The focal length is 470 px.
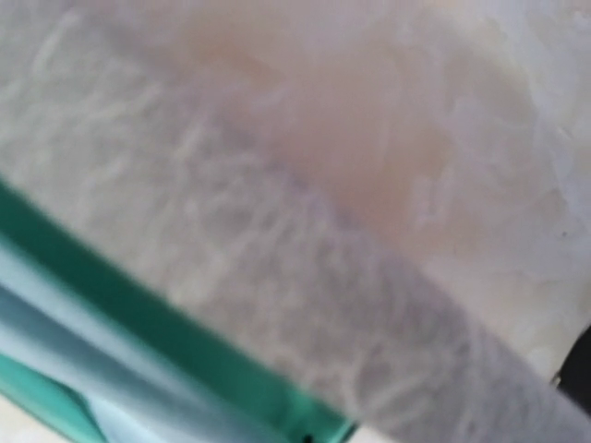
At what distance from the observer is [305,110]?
0.123 meters

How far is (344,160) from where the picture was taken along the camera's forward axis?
0.127m

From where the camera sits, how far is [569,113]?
136 mm

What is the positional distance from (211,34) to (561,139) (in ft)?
0.366

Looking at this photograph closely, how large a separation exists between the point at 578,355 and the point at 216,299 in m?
0.157

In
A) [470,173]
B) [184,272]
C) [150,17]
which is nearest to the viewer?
[184,272]

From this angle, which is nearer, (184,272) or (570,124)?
(184,272)

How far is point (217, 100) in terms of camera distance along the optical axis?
119 mm

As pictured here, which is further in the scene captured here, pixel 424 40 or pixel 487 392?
pixel 424 40

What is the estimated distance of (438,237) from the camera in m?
0.135

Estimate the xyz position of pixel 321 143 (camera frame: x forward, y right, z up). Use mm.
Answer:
(125, 8, 21)

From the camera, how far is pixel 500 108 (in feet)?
0.433

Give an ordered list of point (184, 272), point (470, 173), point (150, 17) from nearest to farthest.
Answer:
point (184, 272)
point (150, 17)
point (470, 173)

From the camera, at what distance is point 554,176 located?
0.139 meters

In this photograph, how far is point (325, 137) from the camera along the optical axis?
0.410 feet

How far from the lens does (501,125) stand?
0.133 m

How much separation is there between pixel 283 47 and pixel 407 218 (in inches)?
2.30

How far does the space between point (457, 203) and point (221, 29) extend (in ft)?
0.270

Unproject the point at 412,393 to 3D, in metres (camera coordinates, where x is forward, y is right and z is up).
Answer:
(0.047, 0.013, -0.018)

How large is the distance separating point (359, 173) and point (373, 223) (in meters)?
0.015

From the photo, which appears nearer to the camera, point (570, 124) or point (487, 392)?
point (487, 392)

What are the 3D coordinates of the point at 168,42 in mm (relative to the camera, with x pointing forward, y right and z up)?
(115, -31, 46)
